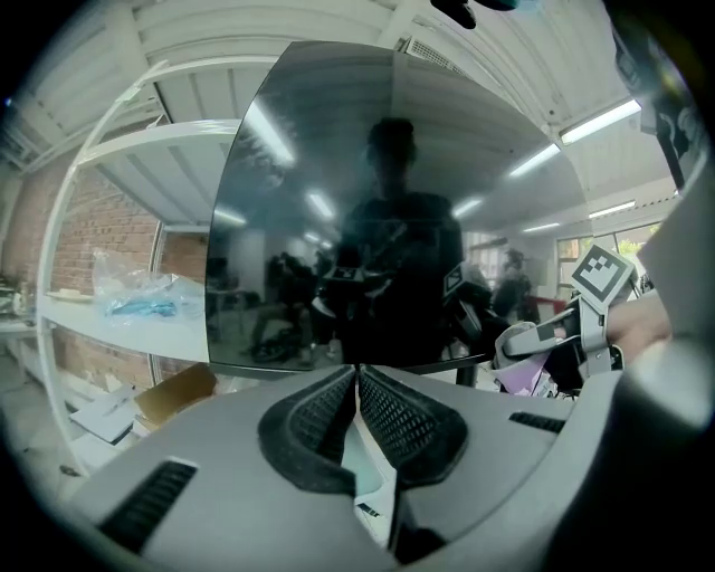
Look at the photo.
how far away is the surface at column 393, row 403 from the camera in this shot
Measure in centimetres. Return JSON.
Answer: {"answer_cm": 7.1}
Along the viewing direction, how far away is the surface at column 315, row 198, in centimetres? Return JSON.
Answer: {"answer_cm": 17.9}
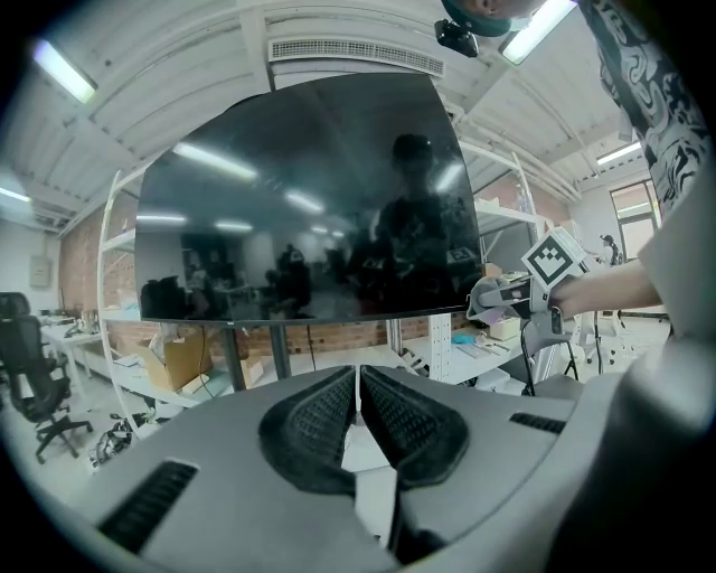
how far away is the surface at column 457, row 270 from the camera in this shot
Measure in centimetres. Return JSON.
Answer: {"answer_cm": 34.8}
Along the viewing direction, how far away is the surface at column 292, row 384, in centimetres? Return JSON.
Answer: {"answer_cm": 7.6}
